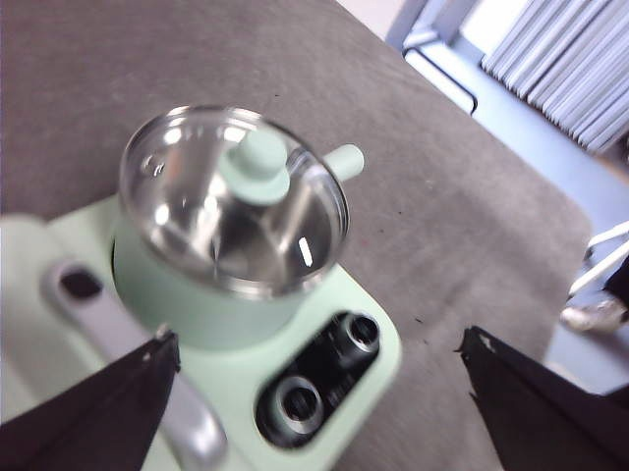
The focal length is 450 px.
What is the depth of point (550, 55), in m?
3.071
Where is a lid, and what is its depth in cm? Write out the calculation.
Location: (228, 196)
Endpoints: (129, 142), (336, 259)
Size in the image = √((336 − 129)² + (259 − 142)²) = 238 px
Physical size ≈ 15.3 cm
Distance = focal length × physical size ÷ size in the image = 450 × 15.3 ÷ 238 = 28.9 cm
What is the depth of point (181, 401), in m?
0.227
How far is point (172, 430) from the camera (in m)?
0.221
